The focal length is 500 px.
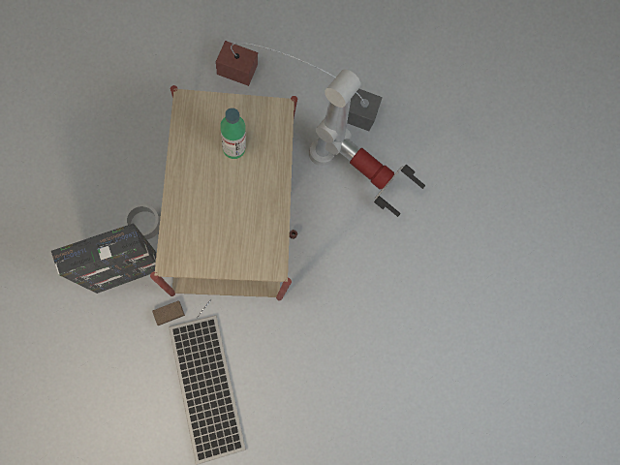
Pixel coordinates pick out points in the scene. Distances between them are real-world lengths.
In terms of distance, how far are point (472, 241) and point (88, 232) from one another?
1.125m

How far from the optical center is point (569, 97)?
5.643 feet

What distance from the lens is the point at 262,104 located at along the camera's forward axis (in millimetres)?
1253

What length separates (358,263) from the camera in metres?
1.478

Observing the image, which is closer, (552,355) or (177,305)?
(177,305)

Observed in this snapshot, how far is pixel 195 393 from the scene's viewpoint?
1315 millimetres

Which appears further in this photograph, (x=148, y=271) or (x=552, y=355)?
(x=552, y=355)

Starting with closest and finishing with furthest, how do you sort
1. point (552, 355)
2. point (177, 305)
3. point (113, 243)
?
point (113, 243) < point (177, 305) < point (552, 355)

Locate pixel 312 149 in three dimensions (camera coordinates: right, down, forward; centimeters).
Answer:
(0.7, -25.0, 151.3)

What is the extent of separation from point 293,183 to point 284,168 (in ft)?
0.980

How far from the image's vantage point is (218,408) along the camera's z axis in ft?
4.318

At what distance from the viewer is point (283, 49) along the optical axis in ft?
5.341

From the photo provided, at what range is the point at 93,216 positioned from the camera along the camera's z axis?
1416mm

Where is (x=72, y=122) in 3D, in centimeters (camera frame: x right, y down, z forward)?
(-70.0, -32.4, 147.8)

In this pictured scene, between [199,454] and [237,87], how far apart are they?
106.4cm

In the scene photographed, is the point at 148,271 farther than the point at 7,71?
No

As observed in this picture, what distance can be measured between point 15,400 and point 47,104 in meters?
0.833

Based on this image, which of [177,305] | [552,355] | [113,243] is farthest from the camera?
[552,355]

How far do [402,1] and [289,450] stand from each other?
1.483m

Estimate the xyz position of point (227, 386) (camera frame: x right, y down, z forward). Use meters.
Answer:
(-0.219, 0.407, 1.330)

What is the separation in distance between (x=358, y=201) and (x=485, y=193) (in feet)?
1.354

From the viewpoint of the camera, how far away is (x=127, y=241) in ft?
3.661

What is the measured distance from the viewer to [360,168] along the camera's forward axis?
1.417 metres
